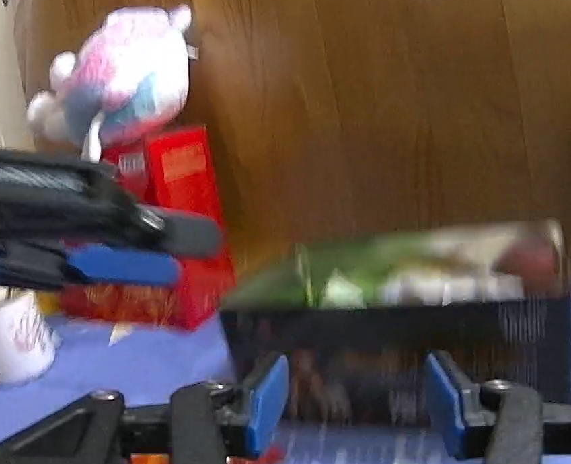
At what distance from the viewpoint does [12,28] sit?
0.665 metres

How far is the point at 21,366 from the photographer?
1.444 ft

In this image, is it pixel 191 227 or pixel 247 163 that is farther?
pixel 247 163

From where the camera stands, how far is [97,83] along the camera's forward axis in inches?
17.20

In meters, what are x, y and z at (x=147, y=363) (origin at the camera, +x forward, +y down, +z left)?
(0.426, 0.116, 0.125)

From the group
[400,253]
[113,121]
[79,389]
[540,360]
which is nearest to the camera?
[540,360]

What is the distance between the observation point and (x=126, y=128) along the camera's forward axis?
0.468 meters

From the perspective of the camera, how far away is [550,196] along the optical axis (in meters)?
0.431

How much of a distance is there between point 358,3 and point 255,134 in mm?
180

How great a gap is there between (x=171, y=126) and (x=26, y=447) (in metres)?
0.543

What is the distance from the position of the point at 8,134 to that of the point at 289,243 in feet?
1.724

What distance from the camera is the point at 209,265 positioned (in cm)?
53.0

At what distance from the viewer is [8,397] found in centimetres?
40.9

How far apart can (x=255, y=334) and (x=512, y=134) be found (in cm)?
30.9

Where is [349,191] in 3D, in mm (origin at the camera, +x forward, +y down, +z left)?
(518, -42, -66)

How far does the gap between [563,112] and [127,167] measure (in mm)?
418

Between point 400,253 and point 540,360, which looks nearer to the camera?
point 540,360

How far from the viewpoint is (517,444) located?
6.8 centimetres

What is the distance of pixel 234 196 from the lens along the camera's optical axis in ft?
1.894

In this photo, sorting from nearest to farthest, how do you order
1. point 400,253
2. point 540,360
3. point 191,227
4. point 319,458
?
1. point 191,227
2. point 540,360
3. point 319,458
4. point 400,253

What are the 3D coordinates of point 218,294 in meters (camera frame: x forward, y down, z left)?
(0.538, 0.067, 0.074)

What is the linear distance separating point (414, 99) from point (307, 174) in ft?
0.459

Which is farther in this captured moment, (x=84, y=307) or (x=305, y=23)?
(x=84, y=307)
